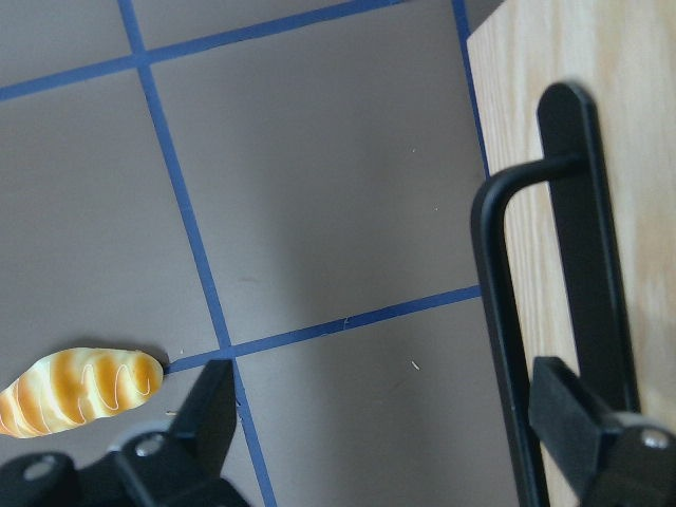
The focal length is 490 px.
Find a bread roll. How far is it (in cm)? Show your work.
Pixel: (74, 390)
Endpoints: (66, 350), (88, 423)
Span in the image = √((88 - 66)² + (423 - 350)²) = 76 px
Physical span ≈ 5.6 cm
Distance from the camera = focal length · physical span / span in the image = 490 · 5.6 / 76 = 36.1 cm
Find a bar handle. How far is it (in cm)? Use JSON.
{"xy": [496, 318], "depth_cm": 15.8}
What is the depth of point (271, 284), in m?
0.386
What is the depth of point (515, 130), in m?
0.257
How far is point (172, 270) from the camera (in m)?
0.381
